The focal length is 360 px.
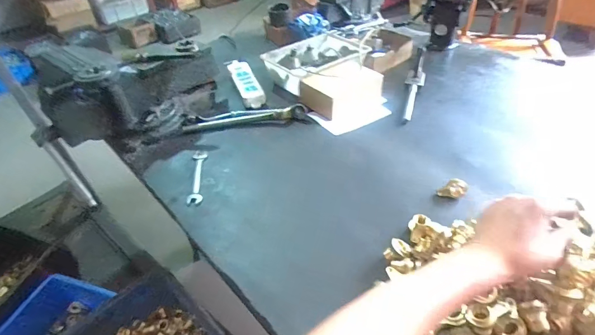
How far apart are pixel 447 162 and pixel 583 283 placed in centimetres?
34.2

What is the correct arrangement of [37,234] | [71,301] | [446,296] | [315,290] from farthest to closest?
[37,234], [71,301], [315,290], [446,296]

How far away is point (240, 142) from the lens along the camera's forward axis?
77.5 centimetres

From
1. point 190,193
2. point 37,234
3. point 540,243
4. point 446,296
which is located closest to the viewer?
point 446,296

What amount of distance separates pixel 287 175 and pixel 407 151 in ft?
0.832

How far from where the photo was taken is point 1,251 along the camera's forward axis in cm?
109.4

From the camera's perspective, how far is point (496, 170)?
26.32 inches

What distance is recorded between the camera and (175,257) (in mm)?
1375

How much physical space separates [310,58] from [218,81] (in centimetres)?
26.5

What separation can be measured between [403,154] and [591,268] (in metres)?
0.359

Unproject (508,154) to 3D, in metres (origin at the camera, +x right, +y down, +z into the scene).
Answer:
(0.414, -0.026, 0.703)

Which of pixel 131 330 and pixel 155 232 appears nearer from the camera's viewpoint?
pixel 131 330

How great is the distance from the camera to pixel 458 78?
3.078ft

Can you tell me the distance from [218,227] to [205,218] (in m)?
0.043

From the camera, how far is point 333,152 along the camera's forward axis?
713mm

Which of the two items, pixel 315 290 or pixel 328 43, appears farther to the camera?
pixel 328 43

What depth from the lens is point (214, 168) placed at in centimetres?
71.8

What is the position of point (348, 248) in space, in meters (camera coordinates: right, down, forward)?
(0.085, 0.135, 0.596)

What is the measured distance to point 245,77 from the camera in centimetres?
95.1

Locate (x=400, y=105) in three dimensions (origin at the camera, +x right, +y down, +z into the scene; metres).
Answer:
(0.243, -0.146, 0.846)

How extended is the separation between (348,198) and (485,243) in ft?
0.998

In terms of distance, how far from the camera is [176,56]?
80.3 cm
